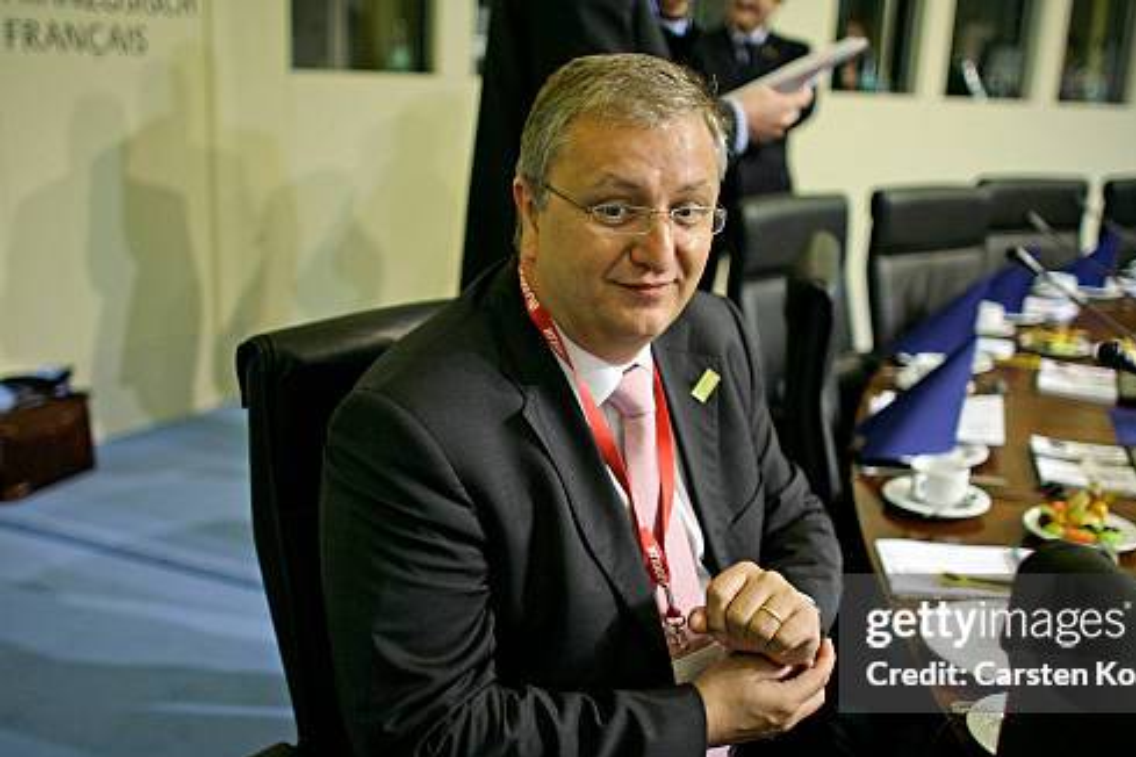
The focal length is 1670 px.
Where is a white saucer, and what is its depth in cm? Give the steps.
Pixel: (935, 512)
Opposite edges: (883, 493), (990, 507)
Size in the image = sqrt((990 - 883)^2 + (507 - 493)^2) = 108 px
Real size ≈ 12.9 cm
Depth = focal length * real size / size in the image = 1670 * 12.9 / 108 = 199.5 cm
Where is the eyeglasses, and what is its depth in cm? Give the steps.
Pixel: (644, 217)
Opposite edges: (544, 186), (723, 221)
Size in the image = sqrt((723 - 544)^2 + (221 - 186)^2) = 182 px
Real size ≈ 16.4 cm
Depth = focal length * real size / size in the image = 1670 * 16.4 / 182 = 150.5 cm
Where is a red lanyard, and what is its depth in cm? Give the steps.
Pixel: (616, 460)
Opposite edges: (519, 270), (681, 628)
Size in the image = sqrt((681 - 519)^2 + (628 - 270)^2) = 393 px
Real size ≈ 37.0 cm
Depth = focal length * real size / size in the image = 1670 * 37.0 / 393 = 157.2 cm
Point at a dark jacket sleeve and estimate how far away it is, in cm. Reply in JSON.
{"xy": [451, 655], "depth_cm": 142.4}
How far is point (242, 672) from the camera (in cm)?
269.7
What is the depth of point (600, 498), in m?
1.524
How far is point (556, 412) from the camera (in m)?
1.520
